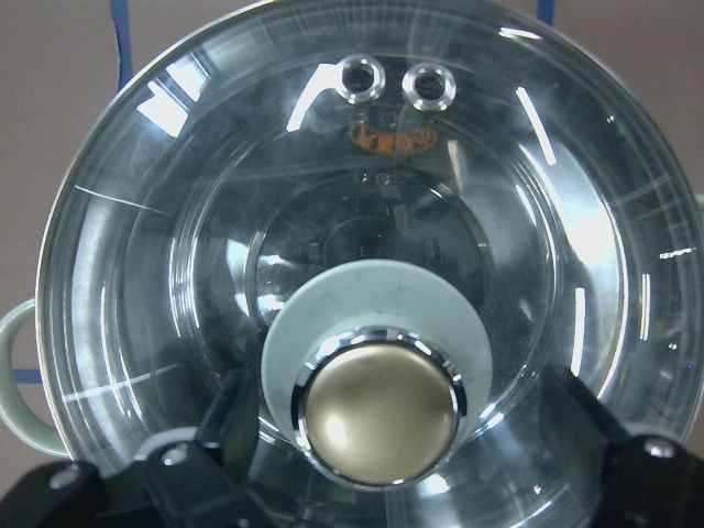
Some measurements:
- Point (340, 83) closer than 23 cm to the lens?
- yes
